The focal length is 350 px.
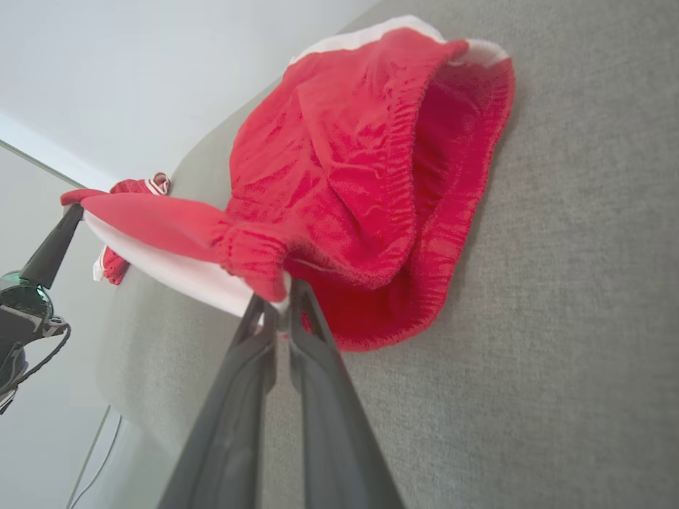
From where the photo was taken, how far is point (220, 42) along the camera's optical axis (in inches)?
23.92

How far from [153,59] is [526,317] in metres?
0.790

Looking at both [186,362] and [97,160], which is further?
[97,160]

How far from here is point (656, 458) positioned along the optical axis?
4.03 inches

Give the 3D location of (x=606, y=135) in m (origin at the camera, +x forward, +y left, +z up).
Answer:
(0.151, -0.106, 0.047)

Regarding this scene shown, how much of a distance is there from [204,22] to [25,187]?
32.26 inches

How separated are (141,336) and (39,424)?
94.6 centimetres

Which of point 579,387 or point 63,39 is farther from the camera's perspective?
point 63,39

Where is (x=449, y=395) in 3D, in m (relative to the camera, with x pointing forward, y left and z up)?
(0.146, -0.046, -0.059)

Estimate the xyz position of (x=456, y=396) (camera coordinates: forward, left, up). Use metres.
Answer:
(0.145, -0.049, -0.059)

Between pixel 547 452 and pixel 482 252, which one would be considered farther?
pixel 482 252

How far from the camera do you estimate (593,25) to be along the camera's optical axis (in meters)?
0.180

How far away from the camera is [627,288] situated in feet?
0.408

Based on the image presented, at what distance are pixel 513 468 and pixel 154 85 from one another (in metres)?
0.859

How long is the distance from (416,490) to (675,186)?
146mm

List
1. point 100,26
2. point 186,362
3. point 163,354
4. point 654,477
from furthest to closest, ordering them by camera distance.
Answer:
point 100,26 > point 163,354 > point 186,362 > point 654,477

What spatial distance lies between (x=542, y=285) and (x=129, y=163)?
1092 millimetres

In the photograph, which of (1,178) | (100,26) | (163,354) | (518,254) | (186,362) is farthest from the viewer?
(1,178)

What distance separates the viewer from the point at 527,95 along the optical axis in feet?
0.607

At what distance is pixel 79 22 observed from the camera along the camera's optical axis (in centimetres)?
62.1

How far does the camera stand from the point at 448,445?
139mm

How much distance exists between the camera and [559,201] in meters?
0.151

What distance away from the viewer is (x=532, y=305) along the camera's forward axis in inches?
5.55
